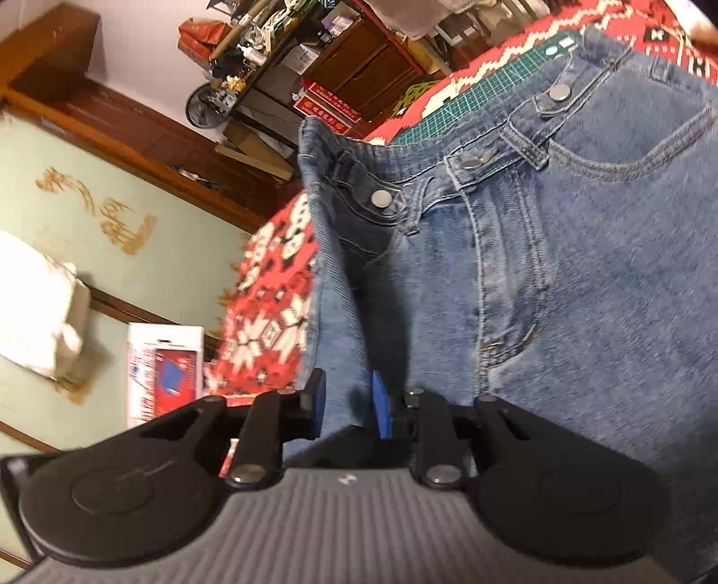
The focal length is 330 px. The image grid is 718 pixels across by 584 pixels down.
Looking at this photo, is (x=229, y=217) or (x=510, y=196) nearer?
(x=510, y=196)

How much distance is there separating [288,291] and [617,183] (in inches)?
13.24

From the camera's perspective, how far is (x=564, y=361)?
0.11m

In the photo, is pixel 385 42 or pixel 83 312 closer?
pixel 83 312

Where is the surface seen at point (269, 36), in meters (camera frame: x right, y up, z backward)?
(-0.395, 1.338, -1.305)

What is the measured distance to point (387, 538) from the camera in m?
0.04

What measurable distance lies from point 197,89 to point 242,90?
503 millimetres

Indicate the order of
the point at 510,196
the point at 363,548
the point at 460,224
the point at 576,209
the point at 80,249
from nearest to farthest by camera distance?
the point at 363,548 → the point at 576,209 → the point at 510,196 → the point at 460,224 → the point at 80,249

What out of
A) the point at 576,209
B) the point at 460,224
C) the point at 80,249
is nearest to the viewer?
the point at 576,209

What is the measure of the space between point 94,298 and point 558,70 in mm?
1631

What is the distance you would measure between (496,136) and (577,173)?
0.249ft

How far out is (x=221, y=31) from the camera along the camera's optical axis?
4.625 ft

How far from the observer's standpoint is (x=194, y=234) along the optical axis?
1.60 metres

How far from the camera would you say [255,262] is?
0.53 m

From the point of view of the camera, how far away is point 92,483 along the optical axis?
1.53 inches

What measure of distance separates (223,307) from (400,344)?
1578mm

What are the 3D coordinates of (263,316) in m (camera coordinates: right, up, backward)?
(-0.104, -0.026, -0.410)

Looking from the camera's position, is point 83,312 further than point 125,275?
No

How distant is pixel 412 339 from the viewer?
0.18 meters

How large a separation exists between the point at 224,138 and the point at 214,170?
0.35 meters

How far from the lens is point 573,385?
0.10m

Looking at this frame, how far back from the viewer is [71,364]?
1.00 meters

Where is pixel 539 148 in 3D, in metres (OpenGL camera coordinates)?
(0.113, 0.086, -0.158)
